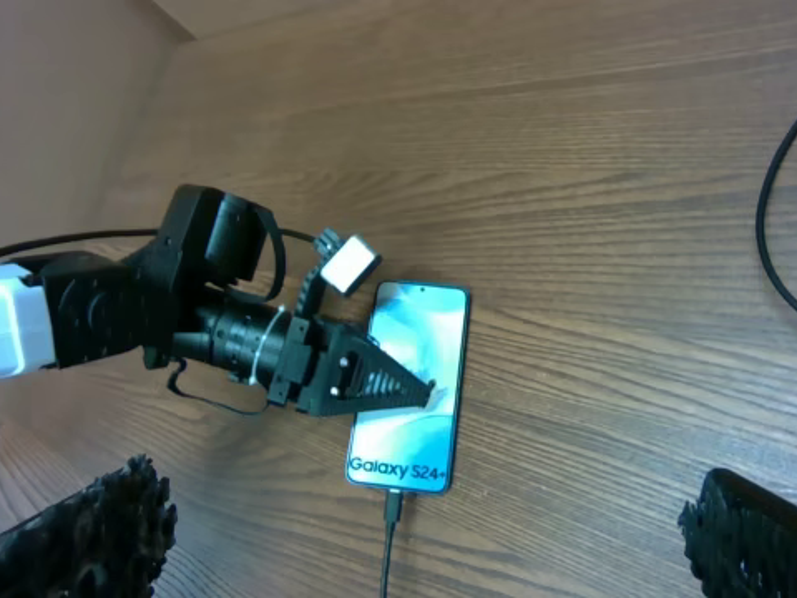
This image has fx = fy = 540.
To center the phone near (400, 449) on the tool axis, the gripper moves 2.9 centimeters left and 19.8 centimeters down.
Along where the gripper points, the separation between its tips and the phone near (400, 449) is 24.6 centimeters.
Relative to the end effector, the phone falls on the left.
